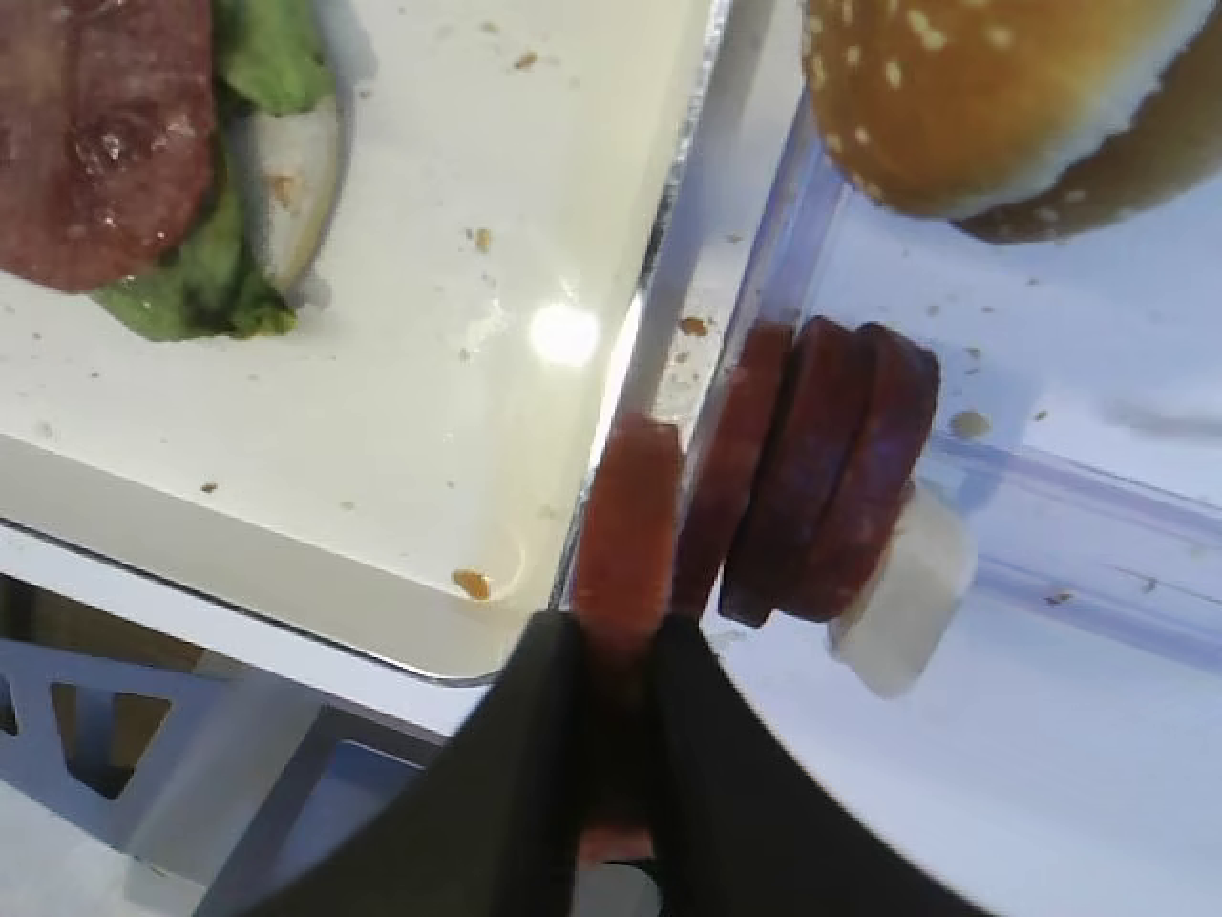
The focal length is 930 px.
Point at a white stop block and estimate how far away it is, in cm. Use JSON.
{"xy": [898, 591], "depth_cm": 17.1}
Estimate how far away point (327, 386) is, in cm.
23.9
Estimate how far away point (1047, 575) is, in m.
0.219
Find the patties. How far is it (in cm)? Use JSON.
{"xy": [821, 476], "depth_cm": 16.0}
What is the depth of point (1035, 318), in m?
0.201
